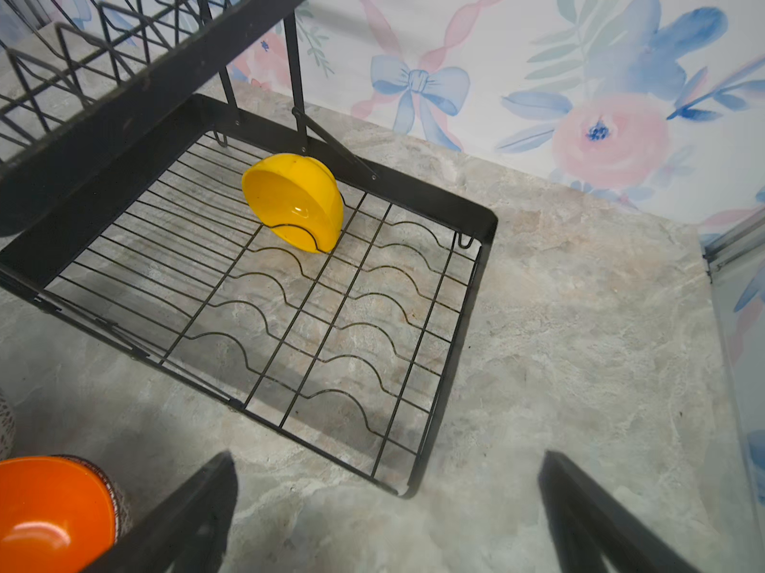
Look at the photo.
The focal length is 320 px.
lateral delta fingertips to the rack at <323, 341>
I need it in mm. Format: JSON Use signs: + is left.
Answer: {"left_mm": 67}
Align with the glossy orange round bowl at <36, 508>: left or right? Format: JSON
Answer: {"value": "left"}
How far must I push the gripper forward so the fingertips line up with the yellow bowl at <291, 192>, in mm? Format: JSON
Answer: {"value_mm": 273}
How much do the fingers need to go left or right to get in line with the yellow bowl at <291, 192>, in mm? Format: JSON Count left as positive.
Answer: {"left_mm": 96}
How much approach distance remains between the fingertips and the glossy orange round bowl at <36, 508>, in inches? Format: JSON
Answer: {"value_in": 2.9}
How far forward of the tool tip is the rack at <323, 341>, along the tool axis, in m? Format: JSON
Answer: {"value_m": 0.219}
